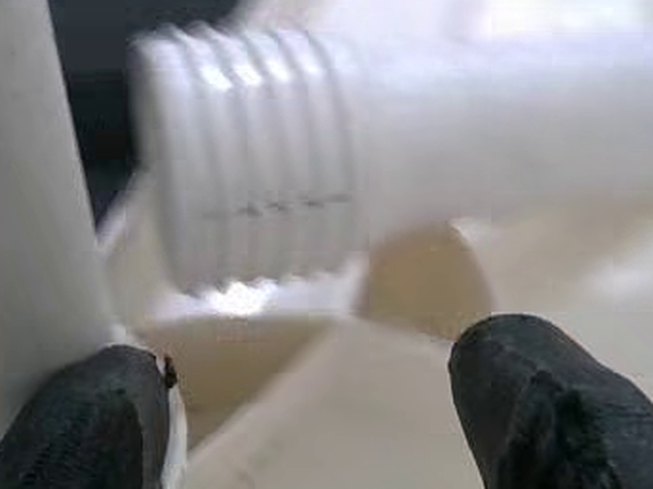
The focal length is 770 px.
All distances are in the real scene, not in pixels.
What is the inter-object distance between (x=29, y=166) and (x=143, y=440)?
0.032 meters

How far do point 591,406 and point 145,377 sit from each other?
0.155ft

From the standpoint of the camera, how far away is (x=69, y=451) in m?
0.068

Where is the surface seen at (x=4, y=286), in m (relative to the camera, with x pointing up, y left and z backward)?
(-0.004, 0.032, -0.075)

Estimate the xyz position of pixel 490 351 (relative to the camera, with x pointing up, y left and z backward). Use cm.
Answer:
(-1.3, -1.9, -9.4)

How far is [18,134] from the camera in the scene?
0.069 meters

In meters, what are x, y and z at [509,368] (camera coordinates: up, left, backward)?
(-0.014, -0.020, -0.087)

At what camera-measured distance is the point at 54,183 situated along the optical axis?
7.5 centimetres

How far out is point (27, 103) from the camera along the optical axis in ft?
0.228

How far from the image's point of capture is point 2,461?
0.068m

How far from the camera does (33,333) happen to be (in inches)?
3.20

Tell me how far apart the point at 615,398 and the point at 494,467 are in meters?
0.019

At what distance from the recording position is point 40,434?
2.77 inches

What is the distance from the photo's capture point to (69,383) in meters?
0.079

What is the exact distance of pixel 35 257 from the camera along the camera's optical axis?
76 mm
